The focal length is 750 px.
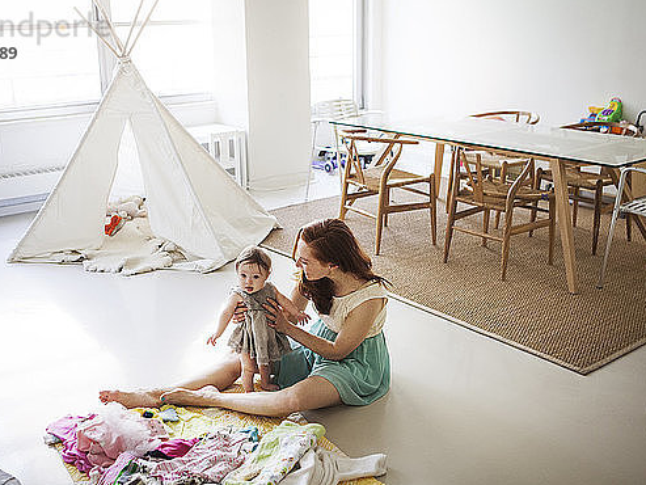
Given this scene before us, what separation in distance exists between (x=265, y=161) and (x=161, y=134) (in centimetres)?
163

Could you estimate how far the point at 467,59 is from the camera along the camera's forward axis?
6034 mm

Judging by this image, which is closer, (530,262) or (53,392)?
(53,392)

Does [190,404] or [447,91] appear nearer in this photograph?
[190,404]

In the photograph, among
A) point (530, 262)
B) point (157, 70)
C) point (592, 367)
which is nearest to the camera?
point (592, 367)

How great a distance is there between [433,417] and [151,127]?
8.34ft

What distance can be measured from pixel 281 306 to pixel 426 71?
4.22 metres

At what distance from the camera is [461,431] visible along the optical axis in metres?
2.56

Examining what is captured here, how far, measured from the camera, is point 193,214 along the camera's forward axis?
169 inches

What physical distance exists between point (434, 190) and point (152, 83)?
2.69m

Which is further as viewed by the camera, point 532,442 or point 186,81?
point 186,81

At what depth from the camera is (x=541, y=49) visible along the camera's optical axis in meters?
5.52

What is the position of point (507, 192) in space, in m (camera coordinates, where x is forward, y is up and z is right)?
(3.97, 0.27, 0.98)

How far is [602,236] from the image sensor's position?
4.66 m

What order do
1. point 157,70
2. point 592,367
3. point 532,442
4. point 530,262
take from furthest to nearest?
1. point 157,70
2. point 530,262
3. point 592,367
4. point 532,442

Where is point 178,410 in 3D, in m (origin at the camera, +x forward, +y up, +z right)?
(2.64, -0.60, -0.51)

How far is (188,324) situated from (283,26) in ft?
9.97

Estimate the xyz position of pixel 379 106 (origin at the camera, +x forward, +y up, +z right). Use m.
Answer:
(6.84, 1.24, 0.51)

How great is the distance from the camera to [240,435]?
8.03 ft

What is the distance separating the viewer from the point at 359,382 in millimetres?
2665

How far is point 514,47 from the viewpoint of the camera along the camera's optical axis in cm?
569

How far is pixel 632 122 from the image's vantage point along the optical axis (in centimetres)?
510

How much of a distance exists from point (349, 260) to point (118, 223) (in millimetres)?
2488
